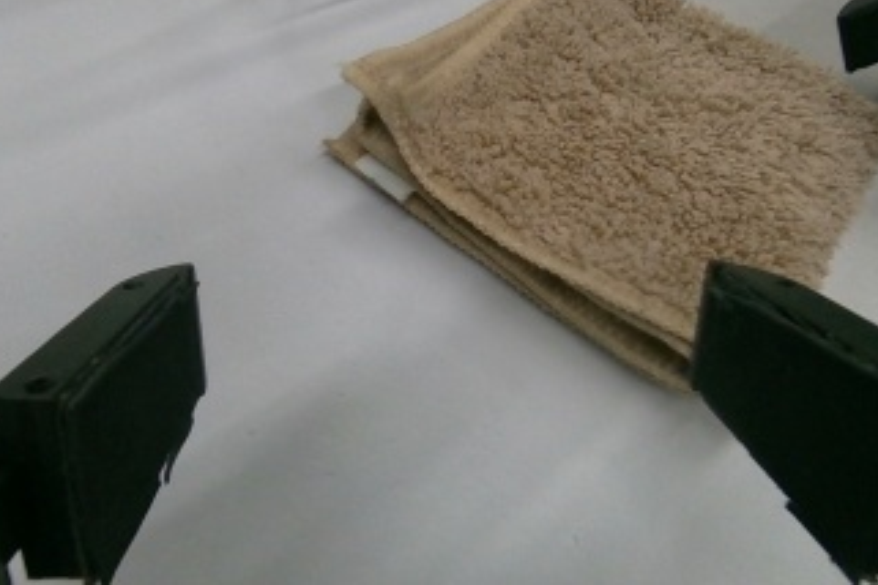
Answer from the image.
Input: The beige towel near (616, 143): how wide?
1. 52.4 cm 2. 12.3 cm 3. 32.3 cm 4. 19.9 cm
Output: 2
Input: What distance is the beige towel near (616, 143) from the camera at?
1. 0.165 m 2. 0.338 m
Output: 1
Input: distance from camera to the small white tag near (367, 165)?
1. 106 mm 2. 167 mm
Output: 2
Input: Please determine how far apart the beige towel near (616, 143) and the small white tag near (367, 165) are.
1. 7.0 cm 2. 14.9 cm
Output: 1
